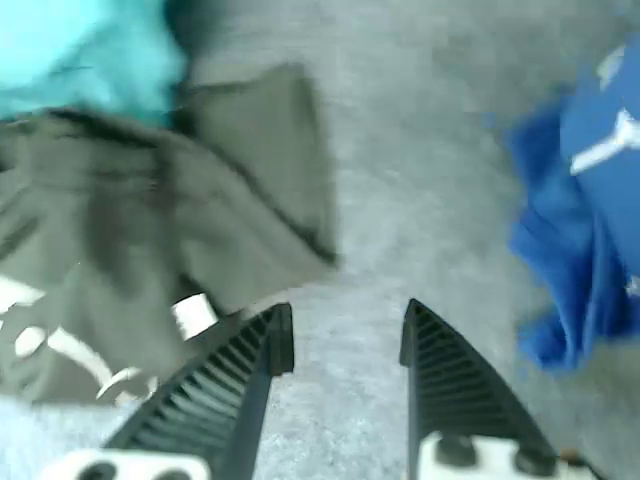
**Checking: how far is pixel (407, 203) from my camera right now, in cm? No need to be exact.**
The picture puts pixel (407, 203) at a depth of 21 centimeters.

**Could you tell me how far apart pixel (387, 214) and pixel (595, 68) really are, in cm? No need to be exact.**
The 3D distance between pixel (387, 214) and pixel (595, 68) comes to 11 centimeters.

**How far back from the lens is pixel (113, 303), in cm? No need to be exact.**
The camera sees pixel (113, 303) at a depth of 19 centimeters.

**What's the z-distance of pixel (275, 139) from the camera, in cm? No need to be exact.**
The estimated depth of pixel (275, 139) from the camera is 20 centimeters.

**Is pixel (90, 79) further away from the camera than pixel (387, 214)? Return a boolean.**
false

